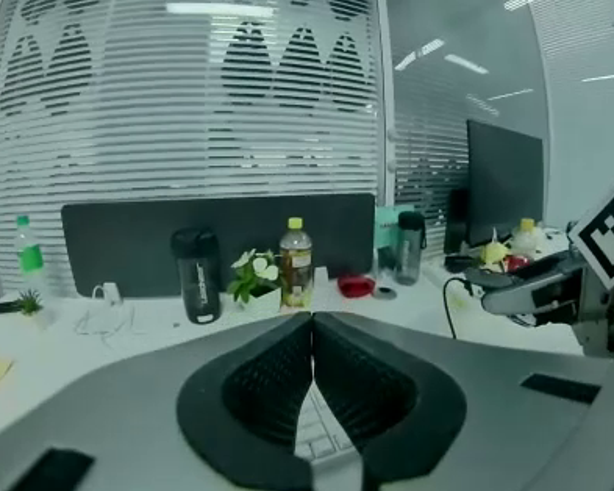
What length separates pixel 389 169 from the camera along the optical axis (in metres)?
0.625

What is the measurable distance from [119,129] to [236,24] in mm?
416

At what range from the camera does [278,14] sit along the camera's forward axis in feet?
1.517

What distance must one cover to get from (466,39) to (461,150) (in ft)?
1.566

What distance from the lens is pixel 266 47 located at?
48.9 cm

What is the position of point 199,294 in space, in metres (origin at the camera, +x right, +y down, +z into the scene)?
(-0.207, 0.100, 0.439)

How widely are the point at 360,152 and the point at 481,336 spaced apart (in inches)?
21.67

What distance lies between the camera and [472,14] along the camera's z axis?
579 mm

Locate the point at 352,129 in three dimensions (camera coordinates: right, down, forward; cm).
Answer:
(13.3, -33.1, 61.4)

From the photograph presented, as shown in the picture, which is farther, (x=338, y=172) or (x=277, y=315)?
(x=338, y=172)

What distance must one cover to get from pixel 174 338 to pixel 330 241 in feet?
1.353

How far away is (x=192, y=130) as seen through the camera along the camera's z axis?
19.76 inches

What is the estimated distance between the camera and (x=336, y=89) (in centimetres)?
57.6

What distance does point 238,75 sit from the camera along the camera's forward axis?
1.623 ft

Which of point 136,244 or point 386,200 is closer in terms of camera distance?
point 136,244

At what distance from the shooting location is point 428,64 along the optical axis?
598 mm

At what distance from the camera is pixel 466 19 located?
57.8cm

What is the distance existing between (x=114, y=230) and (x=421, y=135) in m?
0.896

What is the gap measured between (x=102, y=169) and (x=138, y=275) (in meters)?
0.280

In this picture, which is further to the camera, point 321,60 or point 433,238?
point 433,238

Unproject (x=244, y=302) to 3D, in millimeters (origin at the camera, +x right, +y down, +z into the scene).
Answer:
(-124, 116, 469)
